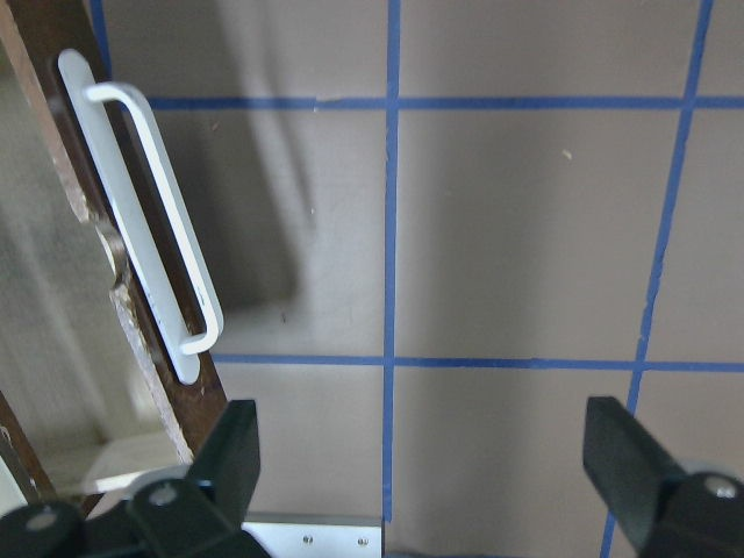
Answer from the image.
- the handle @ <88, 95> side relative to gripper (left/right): left
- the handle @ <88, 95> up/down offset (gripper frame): up 11cm
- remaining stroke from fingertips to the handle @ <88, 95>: 16cm
